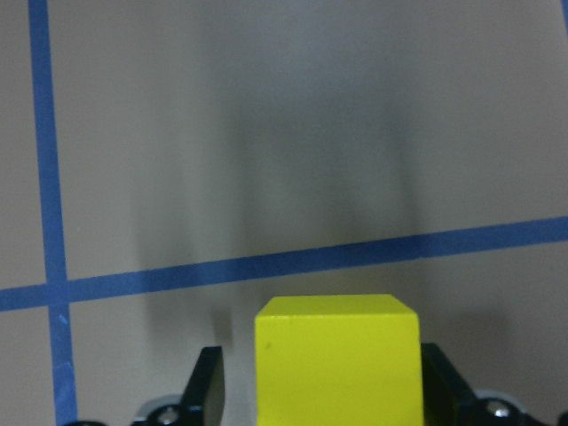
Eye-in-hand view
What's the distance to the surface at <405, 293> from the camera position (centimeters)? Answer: About 18.3 centimetres.
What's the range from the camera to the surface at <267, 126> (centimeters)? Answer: About 19.2 centimetres.
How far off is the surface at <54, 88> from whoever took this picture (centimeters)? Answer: About 20.1 centimetres.
